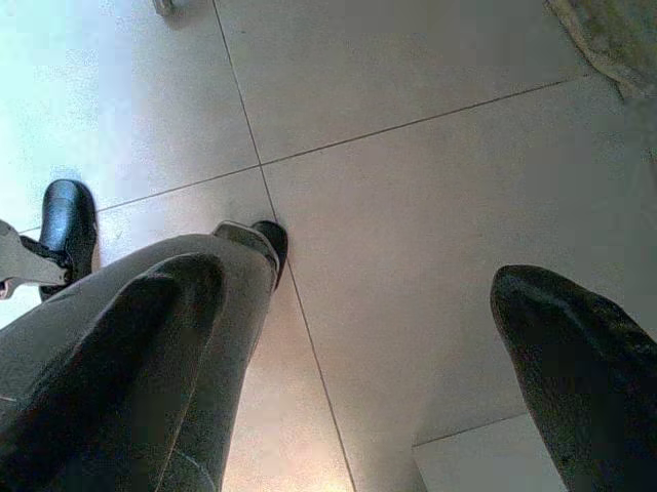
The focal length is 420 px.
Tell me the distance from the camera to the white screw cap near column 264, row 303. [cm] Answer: There isn't a white screw cap in this view.
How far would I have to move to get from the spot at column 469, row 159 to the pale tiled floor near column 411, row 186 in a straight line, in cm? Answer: 9.7 cm
